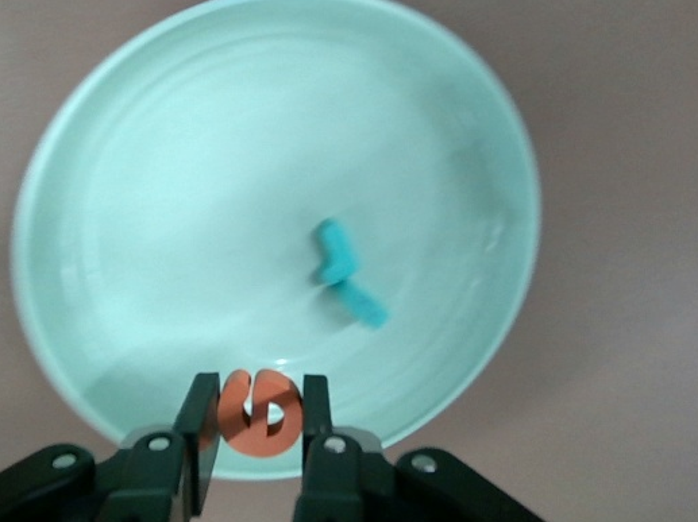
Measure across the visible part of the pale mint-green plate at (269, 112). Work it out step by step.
Physical size ≈ 19.3 cm
Edge pixels: (17, 210), (538, 218)
Size in the image = √((538 − 17)² + (218 − 210)²) = 521 px
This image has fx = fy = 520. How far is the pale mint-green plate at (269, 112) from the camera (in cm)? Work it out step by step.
Depth = focal length × physical size ÷ size in the image = 520 × 19.3 ÷ 521 = 19.3 cm
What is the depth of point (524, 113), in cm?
22.4
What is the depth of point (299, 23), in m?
0.18
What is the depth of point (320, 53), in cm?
19.0
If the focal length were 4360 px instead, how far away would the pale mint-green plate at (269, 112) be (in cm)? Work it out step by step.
Depth = focal length × physical size ÷ size in the image = 4360 × 19.3 ÷ 521 = 161.5 cm
